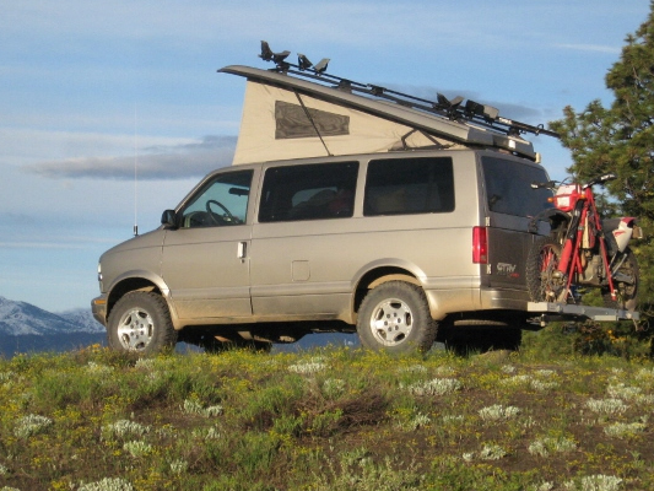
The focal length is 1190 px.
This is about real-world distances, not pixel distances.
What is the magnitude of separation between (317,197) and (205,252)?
1401 millimetres

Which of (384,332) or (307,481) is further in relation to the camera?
(384,332)

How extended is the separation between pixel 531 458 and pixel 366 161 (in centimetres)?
523

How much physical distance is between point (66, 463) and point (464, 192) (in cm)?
500

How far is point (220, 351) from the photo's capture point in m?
13.5

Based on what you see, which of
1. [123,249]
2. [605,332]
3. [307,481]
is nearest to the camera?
[307,481]

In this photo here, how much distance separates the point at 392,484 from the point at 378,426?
51.6 inches

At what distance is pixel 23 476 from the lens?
7362 mm

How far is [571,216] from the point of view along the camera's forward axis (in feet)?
37.6

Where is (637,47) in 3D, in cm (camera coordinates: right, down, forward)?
(686, -438, 2626)

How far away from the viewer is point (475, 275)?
11.0 metres

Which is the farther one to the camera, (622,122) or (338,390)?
(622,122)

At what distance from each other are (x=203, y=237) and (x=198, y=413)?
4.28m

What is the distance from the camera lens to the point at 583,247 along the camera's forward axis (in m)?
11.5

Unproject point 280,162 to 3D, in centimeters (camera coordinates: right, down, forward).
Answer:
(-49, -87, 1246)

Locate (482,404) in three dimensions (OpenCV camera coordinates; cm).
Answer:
(111, 113, 845)

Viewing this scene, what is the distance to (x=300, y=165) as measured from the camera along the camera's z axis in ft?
40.4

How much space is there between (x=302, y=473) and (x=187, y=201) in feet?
20.7

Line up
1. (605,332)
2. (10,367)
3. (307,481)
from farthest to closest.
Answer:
(605,332) > (10,367) > (307,481)

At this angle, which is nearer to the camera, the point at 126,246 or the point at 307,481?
the point at 307,481

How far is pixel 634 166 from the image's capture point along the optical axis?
2481 centimetres

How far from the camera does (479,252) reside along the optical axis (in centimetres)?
1095

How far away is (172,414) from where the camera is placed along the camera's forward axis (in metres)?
8.65
